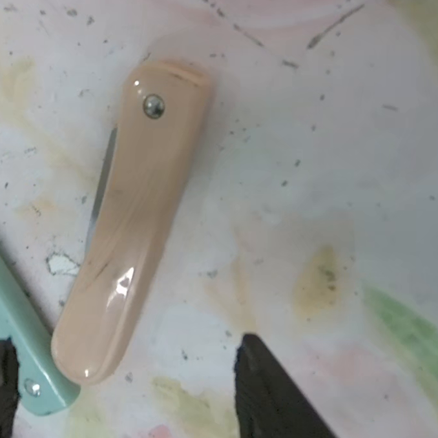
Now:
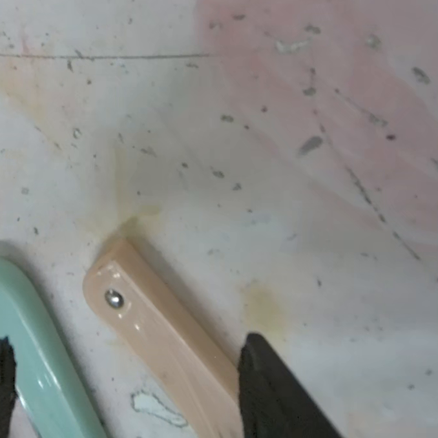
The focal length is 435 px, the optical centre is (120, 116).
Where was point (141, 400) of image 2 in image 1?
[55, 263]
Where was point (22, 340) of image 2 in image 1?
out of view
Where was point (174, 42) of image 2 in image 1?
out of view
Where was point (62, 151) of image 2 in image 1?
out of view
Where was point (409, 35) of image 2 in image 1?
out of view
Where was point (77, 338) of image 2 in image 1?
out of view
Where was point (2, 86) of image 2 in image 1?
out of view
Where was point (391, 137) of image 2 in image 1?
out of view
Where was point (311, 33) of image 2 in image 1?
out of view
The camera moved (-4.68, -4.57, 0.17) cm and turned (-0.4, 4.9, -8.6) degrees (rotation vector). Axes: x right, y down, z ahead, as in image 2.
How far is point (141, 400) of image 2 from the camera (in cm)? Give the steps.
In image 1: (55, 263)
Lens distortion: small, but non-square pixels can throw off triangulation
Depth ≈ 13.9 cm
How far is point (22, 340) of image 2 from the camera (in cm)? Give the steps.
In image 1: out of view, so can't triangulate
Depth ≈ 13.7 cm
